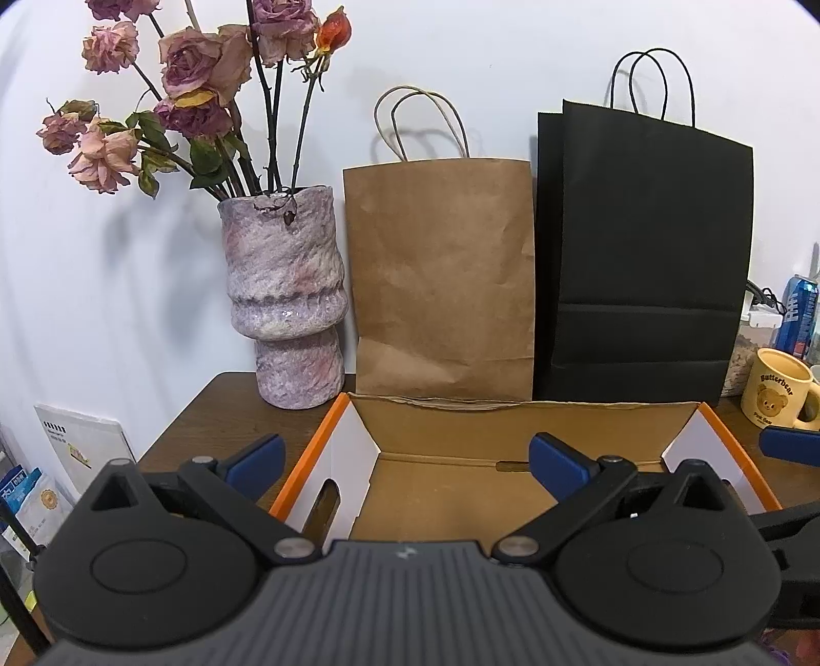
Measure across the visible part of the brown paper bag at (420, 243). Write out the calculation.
Actual size ≈ 20.3 cm
Opposite edges: (348, 244), (533, 242)
Size in pixels = √((533 - 348)² + (244 - 242)²) = 185 px
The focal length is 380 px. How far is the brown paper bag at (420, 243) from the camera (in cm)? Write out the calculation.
Depth = focal length · actual size / size in pixels = 380 · 20.3 / 185 = 41.7 cm
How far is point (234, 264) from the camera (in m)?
0.35
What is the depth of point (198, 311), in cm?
51.0
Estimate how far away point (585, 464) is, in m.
0.10
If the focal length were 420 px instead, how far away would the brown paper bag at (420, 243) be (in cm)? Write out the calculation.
Depth = focal length · actual size / size in pixels = 420 · 20.3 / 185 = 46.1 cm
